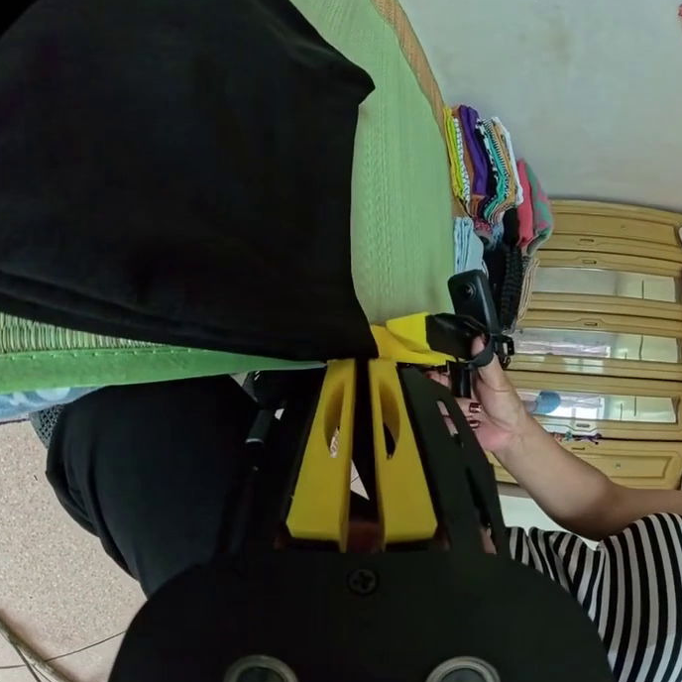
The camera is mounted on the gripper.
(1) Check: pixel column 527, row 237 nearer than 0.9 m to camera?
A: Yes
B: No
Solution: B
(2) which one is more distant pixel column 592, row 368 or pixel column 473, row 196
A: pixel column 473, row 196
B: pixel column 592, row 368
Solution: B
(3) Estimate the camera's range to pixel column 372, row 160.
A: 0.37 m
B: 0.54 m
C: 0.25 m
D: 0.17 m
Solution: A
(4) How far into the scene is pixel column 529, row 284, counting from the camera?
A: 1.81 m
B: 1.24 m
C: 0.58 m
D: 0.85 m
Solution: B
